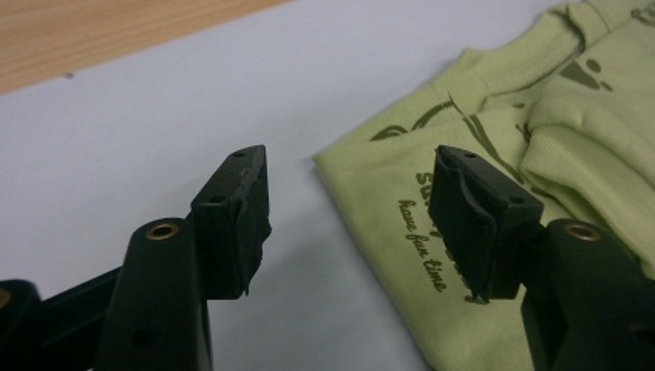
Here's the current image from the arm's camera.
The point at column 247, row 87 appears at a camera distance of 6in.
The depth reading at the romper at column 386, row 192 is 5in.
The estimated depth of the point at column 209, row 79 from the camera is 6in.
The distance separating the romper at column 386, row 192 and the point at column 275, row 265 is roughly 2in.
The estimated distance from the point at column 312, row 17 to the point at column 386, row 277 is 5in.
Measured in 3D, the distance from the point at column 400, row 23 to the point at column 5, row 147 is 7in.
